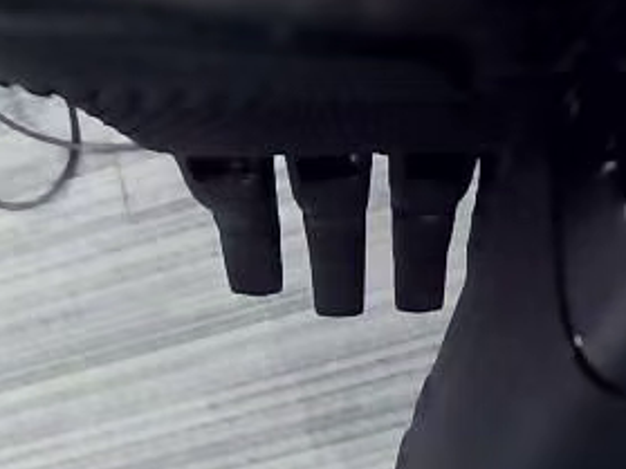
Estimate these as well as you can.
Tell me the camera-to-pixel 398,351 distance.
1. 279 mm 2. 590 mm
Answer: 2.
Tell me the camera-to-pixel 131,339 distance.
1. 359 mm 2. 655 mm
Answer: 2.
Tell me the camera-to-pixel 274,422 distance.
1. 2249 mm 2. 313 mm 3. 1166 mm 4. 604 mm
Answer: 4.
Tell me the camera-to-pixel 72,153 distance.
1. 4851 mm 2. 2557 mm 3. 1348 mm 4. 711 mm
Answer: 4.
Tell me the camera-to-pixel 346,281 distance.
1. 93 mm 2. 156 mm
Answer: 2.
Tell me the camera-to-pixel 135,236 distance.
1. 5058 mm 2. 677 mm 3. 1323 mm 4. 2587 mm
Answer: 2.
